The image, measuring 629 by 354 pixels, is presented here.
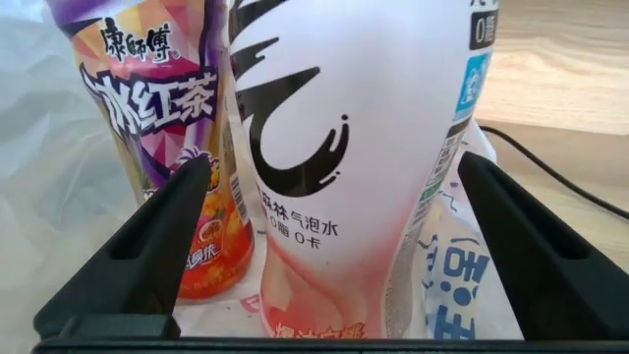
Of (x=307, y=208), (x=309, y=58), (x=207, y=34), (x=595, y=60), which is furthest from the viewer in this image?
(x=595, y=60)

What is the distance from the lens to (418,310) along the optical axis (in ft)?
0.60

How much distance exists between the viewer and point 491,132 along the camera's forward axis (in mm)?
406

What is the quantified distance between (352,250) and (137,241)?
0.189ft

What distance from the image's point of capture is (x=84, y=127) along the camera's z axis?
19.8 cm

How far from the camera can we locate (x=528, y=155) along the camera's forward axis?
1.166 feet

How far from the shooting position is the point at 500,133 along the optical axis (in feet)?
1.32

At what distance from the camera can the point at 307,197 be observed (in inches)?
3.34

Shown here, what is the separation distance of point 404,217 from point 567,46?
418mm

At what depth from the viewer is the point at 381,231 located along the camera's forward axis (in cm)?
9.0

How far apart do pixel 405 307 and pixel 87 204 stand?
20.2cm

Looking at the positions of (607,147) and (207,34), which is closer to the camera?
(207,34)

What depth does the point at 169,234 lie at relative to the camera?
8.6 centimetres

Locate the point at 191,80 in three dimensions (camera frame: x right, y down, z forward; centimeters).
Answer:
(-5.0, -3.8, 13.3)

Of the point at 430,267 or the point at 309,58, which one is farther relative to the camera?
the point at 430,267

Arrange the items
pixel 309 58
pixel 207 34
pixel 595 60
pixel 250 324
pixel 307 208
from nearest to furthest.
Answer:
pixel 309 58, pixel 307 208, pixel 207 34, pixel 250 324, pixel 595 60

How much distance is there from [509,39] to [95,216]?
0.45 meters

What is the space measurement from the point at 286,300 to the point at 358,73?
8.9cm

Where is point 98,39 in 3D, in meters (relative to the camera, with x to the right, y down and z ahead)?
(-0.076, -0.048, 0.116)

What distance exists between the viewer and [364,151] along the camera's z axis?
0.07 m

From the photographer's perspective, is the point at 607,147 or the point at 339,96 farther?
the point at 607,147

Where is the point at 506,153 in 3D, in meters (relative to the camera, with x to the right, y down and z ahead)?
(0.217, -0.022, 0.359)

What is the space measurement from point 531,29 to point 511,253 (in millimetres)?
387
